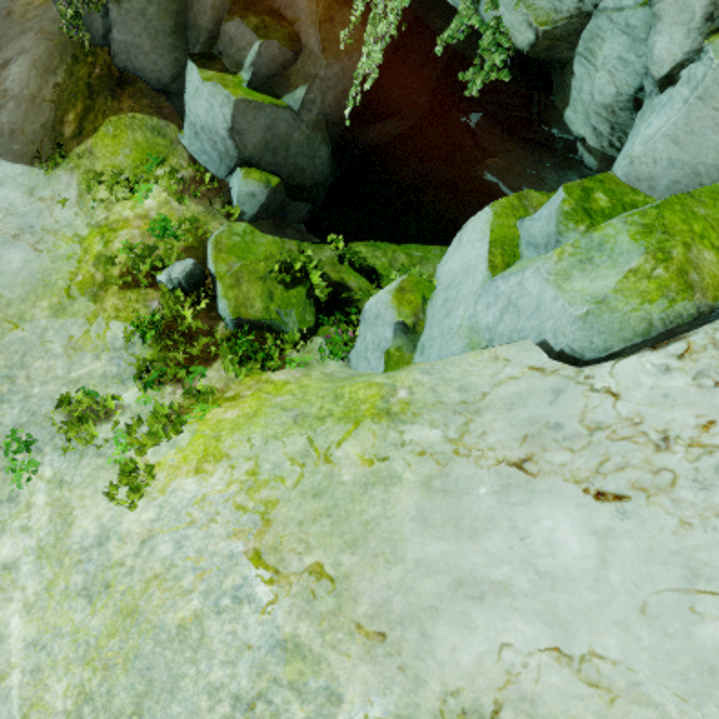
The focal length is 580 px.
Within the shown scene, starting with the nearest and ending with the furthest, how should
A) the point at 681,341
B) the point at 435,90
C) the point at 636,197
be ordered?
1. the point at 681,341
2. the point at 636,197
3. the point at 435,90

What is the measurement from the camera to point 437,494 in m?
6.76

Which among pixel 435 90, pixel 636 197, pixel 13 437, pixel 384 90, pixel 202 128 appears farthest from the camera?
pixel 435 90

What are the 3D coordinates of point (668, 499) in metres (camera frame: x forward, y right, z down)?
(6.18, 2.88, 1.30)

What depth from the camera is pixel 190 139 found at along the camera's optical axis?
43.8ft

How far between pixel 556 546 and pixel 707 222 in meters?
3.80

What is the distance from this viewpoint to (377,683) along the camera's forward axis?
6.10 m

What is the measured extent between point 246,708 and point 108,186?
11396 mm

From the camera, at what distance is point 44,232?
12821 mm

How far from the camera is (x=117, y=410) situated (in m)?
10.9

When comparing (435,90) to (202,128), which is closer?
(202,128)

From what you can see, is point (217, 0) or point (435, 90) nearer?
point (217, 0)

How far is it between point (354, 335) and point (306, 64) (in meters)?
5.94

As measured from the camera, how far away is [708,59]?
266 inches

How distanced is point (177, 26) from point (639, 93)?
9.92 m

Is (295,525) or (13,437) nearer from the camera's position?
(295,525)

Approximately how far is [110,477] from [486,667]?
652 cm

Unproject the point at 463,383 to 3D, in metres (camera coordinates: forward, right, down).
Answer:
(7.39, 1.20, 0.26)

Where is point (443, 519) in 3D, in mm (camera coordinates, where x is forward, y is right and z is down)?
(6656, 844, 1703)

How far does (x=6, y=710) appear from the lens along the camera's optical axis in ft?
25.0

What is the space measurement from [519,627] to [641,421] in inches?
94.0

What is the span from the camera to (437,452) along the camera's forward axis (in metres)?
6.92

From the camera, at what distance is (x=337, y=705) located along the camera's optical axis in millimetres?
6132
